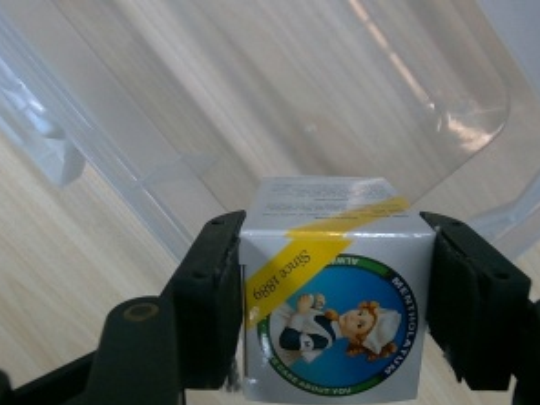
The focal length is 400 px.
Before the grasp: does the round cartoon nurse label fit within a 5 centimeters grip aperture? yes
